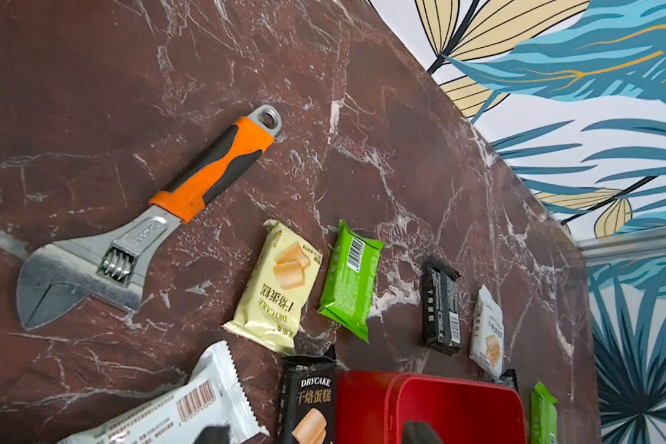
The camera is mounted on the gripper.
* **the marble side-to-side offset relative to the gripper:** left 16 cm
* **fingertips to the marble along approach axis:** 17 cm
* **the green packet at (345, 302) depth value:** 32 cm
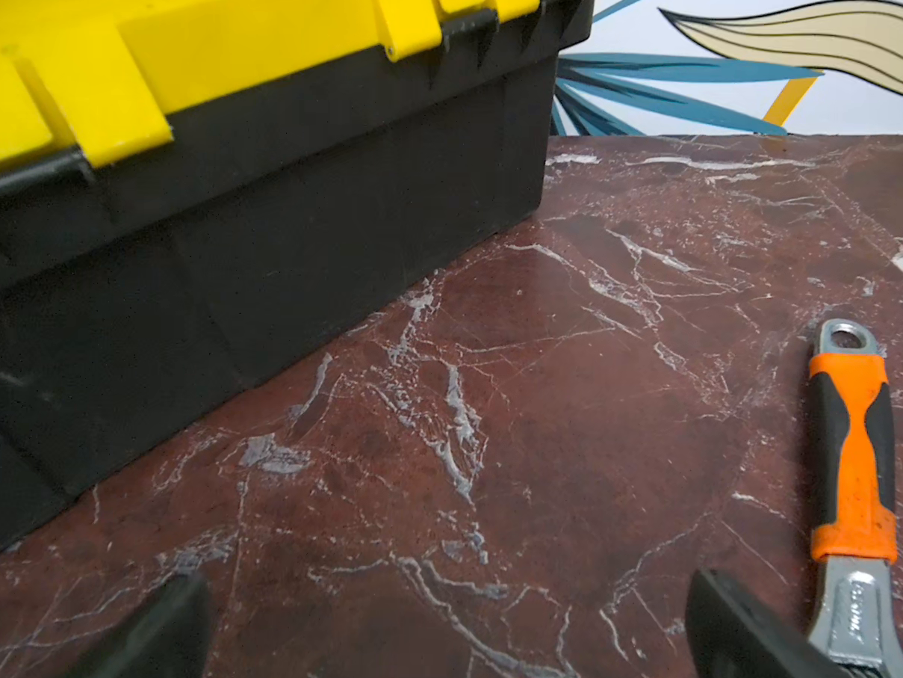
* **the shallow plastic storage box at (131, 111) side-to-side offset relative to the gripper:** left 8 cm
* **fingertips to the shallow plastic storage box along approach axis:** 8 cm
